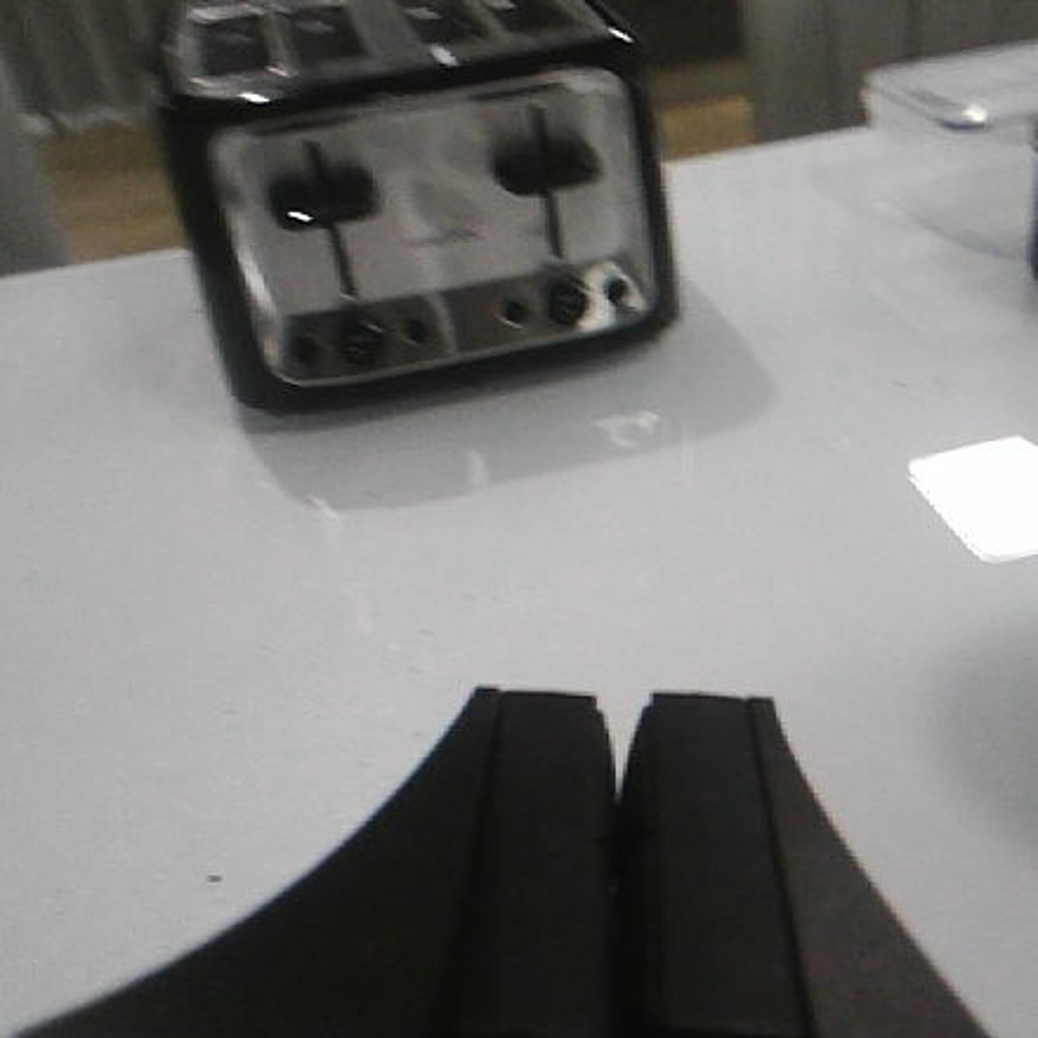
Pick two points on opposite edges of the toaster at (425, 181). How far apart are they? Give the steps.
Actual span ≈ 24.7 cm
Edge pixels: (180, 215), (659, 150)
Apparent span = √((659 − 180)² + (215 − 150)²) = 483 px
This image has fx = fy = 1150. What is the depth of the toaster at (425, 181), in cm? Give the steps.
Distance = focal length × actual span / apparent span = 1150 × 24.7 / 483 = 58.8 cm
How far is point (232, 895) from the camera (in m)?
0.40
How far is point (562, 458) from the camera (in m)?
0.61
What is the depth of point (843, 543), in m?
0.53
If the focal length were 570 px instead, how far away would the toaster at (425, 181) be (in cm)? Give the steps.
Distance = focal length × actual span / apparent span = 570 × 24.7 / 483 = 29.1 cm
